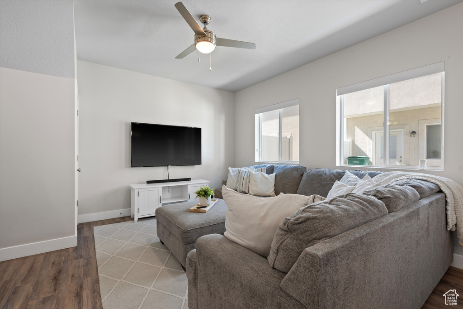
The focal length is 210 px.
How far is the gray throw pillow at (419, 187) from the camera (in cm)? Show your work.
Edges: (392, 183), (440, 190)
Real size: about 37.2 cm
Size in the image = sqrt((440 - 392)^2 + (190 - 183)^2) = 49 px
Distance from the camera = focal length * real size / size in the image = 210 * 37.2 / 49 = 159.4 cm
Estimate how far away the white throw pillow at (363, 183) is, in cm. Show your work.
Edges: (351, 192), (368, 175)
Real size: about 19.9 cm
Size in the image = sqrt((368 - 351)^2 + (192 - 175)^2) = 24 px
Distance from the camera = focal length * real size / size in the image = 210 * 19.9 / 24 = 174.1 cm
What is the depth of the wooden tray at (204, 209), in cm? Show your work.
Edges: (188, 211), (218, 200)
Real size: about 34.4 cm
Size in the image = sqrt((218 - 188)^2 + (211 - 200)^2) = 32 px
Distance from the camera = focal length * real size / size in the image = 210 * 34.4 / 32 = 225.8 cm
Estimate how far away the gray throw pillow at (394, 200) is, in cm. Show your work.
Edges: (362, 193), (419, 198)
Real size: about 33.2 cm
Size in the image = sqrt((419 - 362)^2 + (198 - 193)^2) = 57 px
Distance from the camera = focal length * real size / size in the image = 210 * 33.2 / 57 = 122.3 cm
